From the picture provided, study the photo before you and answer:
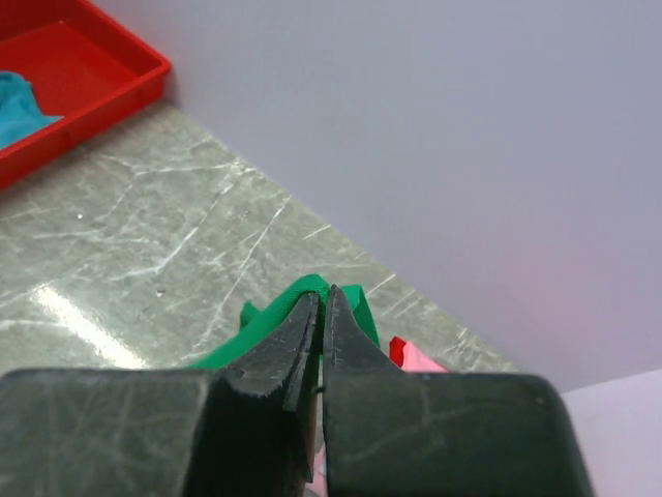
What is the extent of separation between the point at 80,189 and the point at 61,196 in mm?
27

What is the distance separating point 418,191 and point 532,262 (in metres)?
0.191

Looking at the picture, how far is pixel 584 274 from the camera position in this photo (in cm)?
54.2

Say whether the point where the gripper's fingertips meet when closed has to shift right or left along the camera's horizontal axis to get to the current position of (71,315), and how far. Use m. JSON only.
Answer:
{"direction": "left", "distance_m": 0.361}

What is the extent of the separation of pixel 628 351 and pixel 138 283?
72.4 centimetres

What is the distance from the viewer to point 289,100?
62.8 centimetres

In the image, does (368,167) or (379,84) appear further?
(368,167)

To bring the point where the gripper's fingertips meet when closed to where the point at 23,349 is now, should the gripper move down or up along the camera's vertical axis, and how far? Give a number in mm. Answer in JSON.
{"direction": "down", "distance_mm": 114}

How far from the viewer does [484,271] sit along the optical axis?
24.93 inches

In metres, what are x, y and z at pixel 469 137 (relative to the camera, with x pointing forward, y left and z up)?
(0.508, -0.163, 0.137)

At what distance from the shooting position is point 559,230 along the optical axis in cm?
52.2

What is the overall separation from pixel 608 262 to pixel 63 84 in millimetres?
918

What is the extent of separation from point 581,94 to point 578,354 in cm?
41.8

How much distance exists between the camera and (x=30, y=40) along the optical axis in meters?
0.744

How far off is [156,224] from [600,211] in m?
0.629

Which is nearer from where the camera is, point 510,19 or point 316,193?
point 510,19

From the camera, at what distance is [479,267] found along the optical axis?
635 millimetres

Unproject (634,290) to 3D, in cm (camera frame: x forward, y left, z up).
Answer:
(51.7, -38.0, -5.7)

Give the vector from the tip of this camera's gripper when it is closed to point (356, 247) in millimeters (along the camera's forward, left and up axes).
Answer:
(600, -37, 16)

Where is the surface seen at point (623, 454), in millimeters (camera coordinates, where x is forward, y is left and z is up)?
(530, -375, -273)

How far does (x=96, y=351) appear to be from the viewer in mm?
540

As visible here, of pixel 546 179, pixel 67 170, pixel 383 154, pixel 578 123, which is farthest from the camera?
pixel 67 170

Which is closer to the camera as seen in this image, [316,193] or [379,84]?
[379,84]

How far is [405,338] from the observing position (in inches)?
27.25

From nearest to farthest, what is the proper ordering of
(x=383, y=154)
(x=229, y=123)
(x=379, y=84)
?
(x=379, y=84) → (x=383, y=154) → (x=229, y=123)

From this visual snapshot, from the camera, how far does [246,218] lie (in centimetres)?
70.8

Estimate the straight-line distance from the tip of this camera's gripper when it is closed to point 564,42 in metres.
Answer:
0.398
